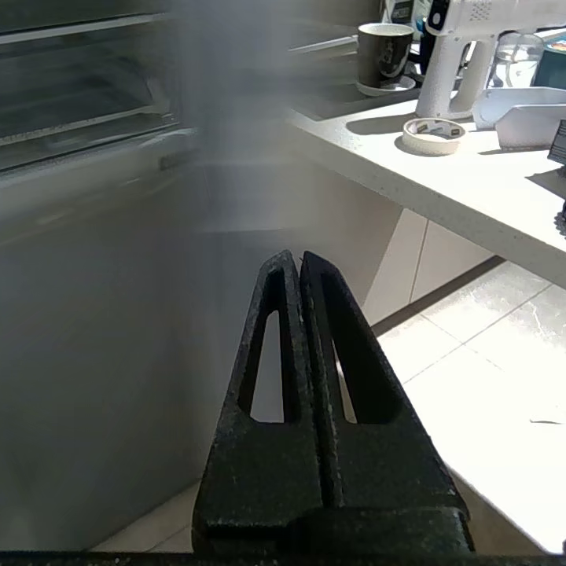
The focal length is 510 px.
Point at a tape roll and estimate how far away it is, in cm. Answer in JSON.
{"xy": [433, 135], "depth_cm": 68.3}
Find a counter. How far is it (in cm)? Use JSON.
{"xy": [457, 189], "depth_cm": 56.7}
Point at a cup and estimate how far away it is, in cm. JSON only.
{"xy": [386, 53], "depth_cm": 76.7}
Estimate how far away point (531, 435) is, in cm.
126.6
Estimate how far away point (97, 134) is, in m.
0.68
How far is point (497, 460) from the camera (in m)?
1.22
